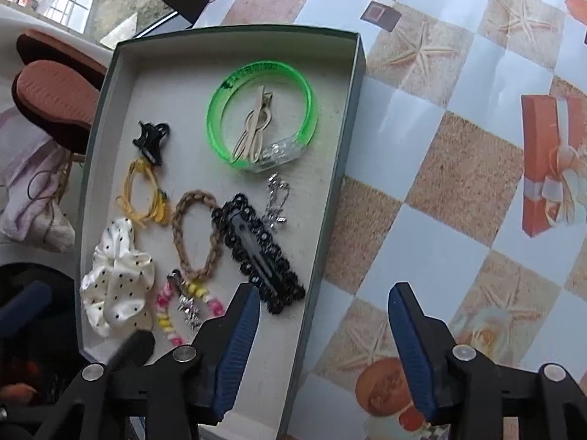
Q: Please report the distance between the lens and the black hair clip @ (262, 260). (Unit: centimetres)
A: 20.2 centimetres from the camera.
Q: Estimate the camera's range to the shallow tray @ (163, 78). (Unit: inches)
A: Depth: 9.3 inches.
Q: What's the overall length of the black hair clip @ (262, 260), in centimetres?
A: My estimate is 7.9 centimetres.
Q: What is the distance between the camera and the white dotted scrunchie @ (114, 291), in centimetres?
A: Approximately 19.1 centimetres.
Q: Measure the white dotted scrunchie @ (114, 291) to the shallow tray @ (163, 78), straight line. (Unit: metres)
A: Around 0.177 metres, point to point.
